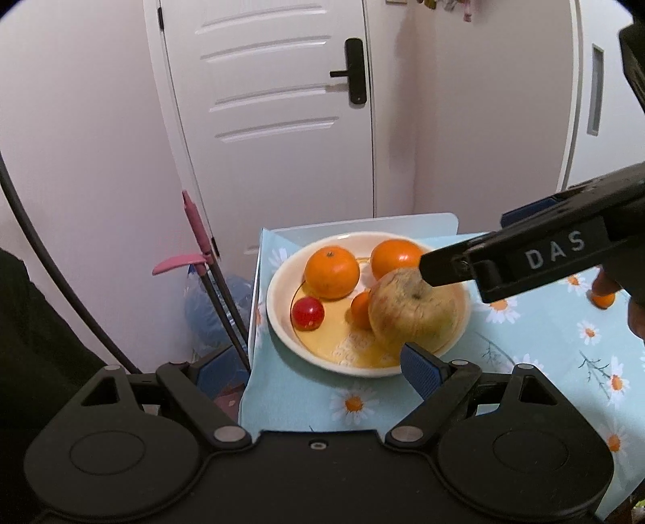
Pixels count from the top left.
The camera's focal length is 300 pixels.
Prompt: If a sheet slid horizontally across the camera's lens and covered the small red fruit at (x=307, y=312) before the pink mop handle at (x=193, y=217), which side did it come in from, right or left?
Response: right

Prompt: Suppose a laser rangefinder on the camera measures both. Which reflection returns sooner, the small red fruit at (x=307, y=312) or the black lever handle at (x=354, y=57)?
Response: the small red fruit

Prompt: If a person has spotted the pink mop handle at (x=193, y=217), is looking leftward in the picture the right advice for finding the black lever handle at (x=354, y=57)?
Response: no

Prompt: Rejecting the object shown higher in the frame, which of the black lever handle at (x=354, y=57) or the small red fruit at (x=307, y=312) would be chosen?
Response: the small red fruit

